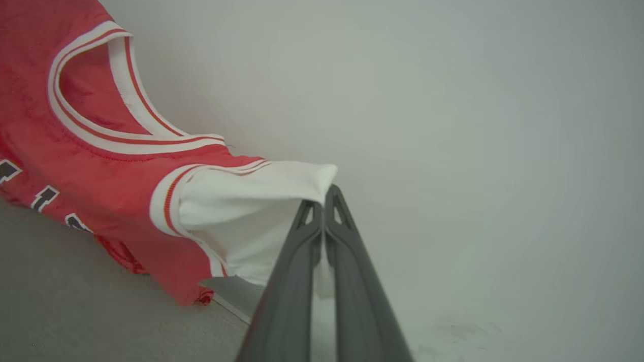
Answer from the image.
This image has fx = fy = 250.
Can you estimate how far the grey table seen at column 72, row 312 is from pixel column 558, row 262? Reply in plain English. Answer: About 23.8 inches.
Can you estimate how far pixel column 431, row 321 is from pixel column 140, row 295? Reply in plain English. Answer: They're about 18.4 inches apart.
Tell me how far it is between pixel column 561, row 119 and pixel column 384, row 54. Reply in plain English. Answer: It's about 7.9 inches.
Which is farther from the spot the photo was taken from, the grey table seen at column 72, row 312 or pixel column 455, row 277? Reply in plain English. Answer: Pixel column 455, row 277.
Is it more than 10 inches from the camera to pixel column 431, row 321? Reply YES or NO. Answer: YES.
